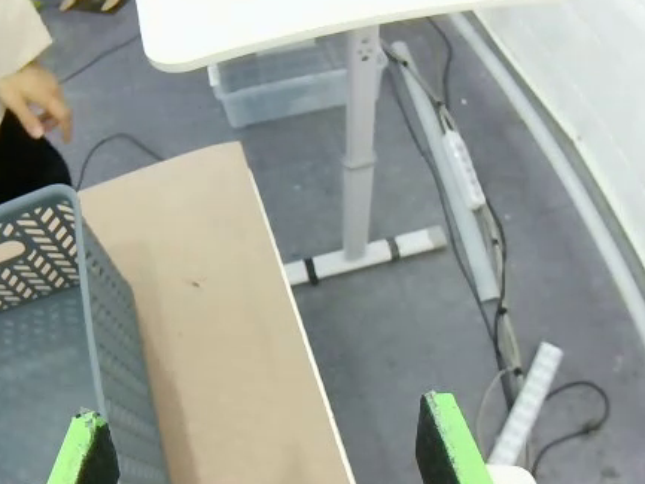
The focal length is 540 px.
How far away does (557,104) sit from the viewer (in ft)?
5.15

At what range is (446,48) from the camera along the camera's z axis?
73.14 inches

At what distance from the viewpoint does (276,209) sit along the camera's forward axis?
155.2cm

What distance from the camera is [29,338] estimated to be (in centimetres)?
42.5

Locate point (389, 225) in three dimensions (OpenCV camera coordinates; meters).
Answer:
(0.188, -0.047, 1.512)

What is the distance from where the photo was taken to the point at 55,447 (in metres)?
0.38

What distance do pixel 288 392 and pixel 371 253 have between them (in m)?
1.06

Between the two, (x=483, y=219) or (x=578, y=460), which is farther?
(x=483, y=219)

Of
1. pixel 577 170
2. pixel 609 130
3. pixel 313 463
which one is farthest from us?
pixel 577 170

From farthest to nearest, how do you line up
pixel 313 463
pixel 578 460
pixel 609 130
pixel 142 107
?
pixel 142 107, pixel 609 130, pixel 578 460, pixel 313 463

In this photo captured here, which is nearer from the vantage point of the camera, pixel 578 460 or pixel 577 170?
pixel 578 460

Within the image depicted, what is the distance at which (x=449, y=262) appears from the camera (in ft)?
4.75

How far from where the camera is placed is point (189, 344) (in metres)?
0.42

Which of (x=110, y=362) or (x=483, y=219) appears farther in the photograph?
(x=483, y=219)

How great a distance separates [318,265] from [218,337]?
1.01 meters

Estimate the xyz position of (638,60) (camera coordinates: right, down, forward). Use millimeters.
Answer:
(774, -459, 1123)

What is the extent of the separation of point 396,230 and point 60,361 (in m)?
1.18

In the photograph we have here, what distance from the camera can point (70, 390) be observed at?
1.317ft

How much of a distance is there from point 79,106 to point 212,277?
1.65 metres

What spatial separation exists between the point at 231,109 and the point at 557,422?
1.29 metres

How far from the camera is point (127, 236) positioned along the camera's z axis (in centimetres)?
47.2

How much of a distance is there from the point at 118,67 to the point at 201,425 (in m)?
1.83

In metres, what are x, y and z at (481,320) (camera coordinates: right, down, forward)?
(0.418, 0.199, 1.366)
